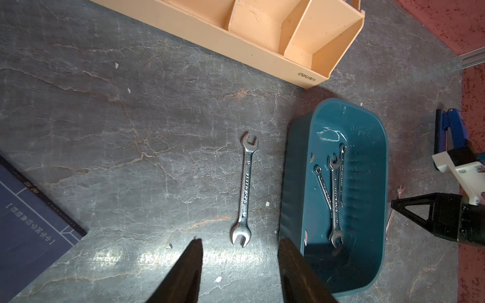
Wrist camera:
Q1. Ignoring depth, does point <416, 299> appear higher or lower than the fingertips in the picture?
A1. Lower.

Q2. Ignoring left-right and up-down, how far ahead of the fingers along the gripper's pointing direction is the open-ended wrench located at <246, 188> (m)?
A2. Roughly 0.134 m.

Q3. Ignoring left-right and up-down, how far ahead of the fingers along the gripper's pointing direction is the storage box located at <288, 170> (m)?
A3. Roughly 0.151 m.

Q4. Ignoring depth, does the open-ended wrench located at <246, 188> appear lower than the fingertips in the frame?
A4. No.

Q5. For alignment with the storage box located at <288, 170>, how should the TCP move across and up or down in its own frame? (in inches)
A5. Right by 2.8 in, down by 2.0 in.

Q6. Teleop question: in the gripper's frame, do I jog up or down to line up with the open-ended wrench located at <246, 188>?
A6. Down.

